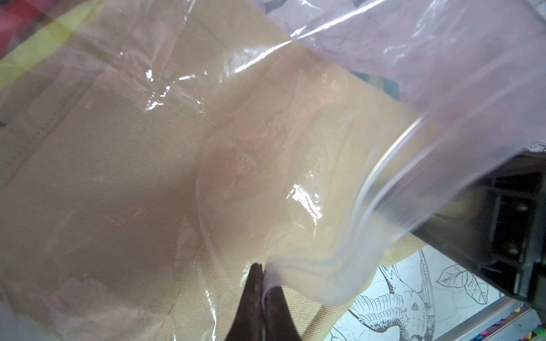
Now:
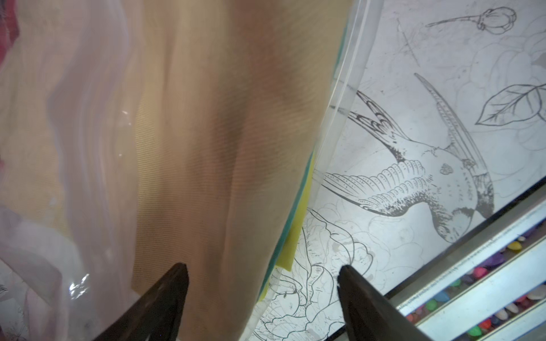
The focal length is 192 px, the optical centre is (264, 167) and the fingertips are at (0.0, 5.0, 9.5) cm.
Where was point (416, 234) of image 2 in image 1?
out of view
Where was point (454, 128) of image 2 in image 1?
[425, 280]
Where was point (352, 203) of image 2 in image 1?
[353, 316]
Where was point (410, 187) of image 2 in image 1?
[392, 313]
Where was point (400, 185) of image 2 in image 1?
[387, 310]
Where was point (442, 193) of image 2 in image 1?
[409, 322]
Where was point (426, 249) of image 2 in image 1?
out of view
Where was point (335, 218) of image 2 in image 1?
[338, 325]
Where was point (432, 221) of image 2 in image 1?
[399, 340]
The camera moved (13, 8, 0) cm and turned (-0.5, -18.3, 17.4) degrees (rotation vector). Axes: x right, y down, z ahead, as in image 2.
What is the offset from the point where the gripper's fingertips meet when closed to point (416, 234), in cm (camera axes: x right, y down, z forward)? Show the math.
In image 1: out of view, so can't triangulate
Depth by eye: about 15.8 cm
Right of the camera: about 12.6 cm
Down from the camera: about 5.2 cm
Offset = (right, down, depth) - fingertips = (12.6, 5.2, 15.8) - (0.0, 5.0, 9.5) = (12.6, 0.2, 6.3) cm
Between the fingers? no
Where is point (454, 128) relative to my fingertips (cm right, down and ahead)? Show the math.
In image 1: (425, 280)
Lens distortion: small
Without the rotation = (425, 280) rotated by (0.5, 18.3, -17.4) degrees = (621, 242)
Shift in x = 621 - 454 = 167 px
Pixels from centre = 621 - 264 = 357 px
Depth = (focal length * move right - pixels from centre * move ahead) / shift = (192 * 13 - 357 * 0) / 167 = (2496 - 0) / 167 = 2496 / 167 = 14.9 cm
Right of the camera: about 14.8 cm
Down from the camera: about -2.9 cm
Offset = (right, down, depth) - fingertips = (14.8, -2.9, 14.9) - (0.0, 5.0, 9.5) = (14.8, -7.9, 5.4) cm
Between the fingers? no
